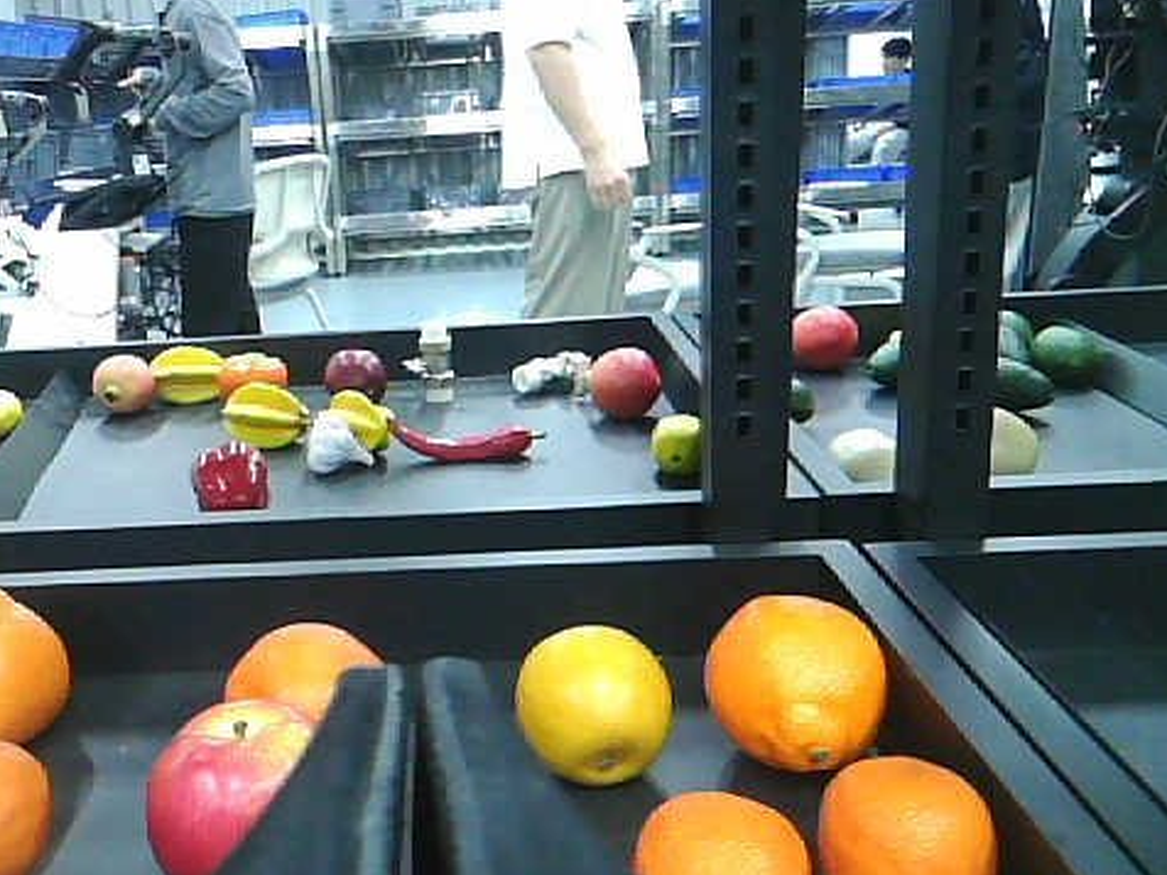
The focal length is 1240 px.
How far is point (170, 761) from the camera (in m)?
0.59
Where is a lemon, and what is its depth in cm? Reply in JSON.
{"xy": [594, 694], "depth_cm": 64.9}
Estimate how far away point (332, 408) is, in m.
1.30
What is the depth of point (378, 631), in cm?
83.6
